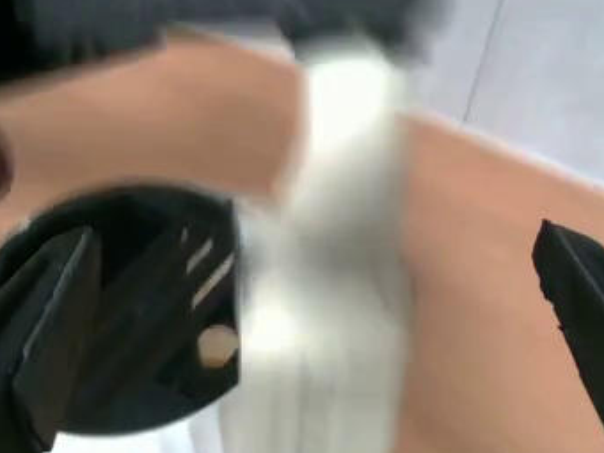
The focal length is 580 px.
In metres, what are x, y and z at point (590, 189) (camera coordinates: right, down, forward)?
(0.300, -0.038, 0.618)

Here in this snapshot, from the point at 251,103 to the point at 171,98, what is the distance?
107 millimetres

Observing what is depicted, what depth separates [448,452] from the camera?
439 mm

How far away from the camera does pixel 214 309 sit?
10.79 inches

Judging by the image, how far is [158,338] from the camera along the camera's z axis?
0.862ft

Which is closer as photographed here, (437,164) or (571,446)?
(571,446)

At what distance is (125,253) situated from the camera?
0.30 m

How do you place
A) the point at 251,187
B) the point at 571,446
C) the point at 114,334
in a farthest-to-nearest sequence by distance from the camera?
the point at 251,187
the point at 571,446
the point at 114,334

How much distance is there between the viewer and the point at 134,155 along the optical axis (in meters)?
0.69

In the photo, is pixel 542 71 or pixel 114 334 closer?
pixel 114 334

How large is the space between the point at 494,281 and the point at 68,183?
18.24 inches

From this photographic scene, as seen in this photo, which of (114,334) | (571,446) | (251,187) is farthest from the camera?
(251,187)

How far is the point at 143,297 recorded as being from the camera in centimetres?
27.9

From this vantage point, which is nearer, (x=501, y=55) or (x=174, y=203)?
(x=174, y=203)

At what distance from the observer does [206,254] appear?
0.30m

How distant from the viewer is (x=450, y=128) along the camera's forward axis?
26.42 inches

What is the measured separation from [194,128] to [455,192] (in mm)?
327

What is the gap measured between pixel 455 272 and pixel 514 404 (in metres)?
0.14

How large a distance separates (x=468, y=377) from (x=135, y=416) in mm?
330

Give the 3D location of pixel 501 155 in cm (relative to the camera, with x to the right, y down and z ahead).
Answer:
(21.8, -7.7, 65.0)

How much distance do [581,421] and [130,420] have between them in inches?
15.05

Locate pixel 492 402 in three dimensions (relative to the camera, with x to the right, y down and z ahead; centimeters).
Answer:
(15.6, 14.4, 47.3)

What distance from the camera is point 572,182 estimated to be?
0.63 m
